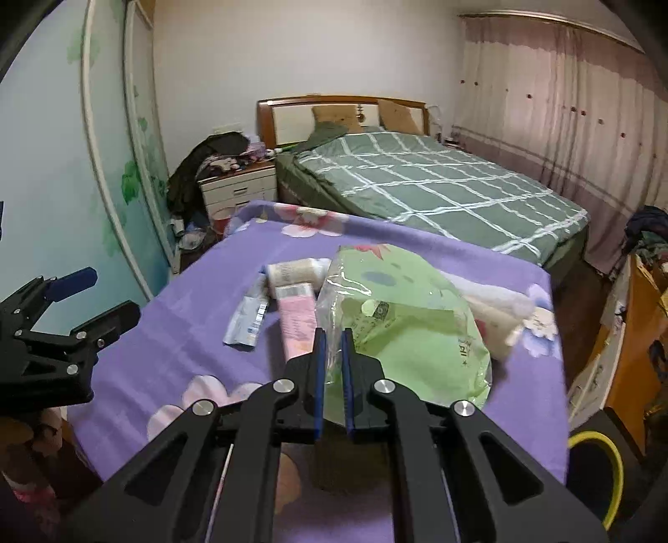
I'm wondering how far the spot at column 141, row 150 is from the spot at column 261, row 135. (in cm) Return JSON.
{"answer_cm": 111.9}

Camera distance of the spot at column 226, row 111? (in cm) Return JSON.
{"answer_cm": 173.5}

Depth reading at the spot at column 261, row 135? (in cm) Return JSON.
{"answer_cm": 193.5}

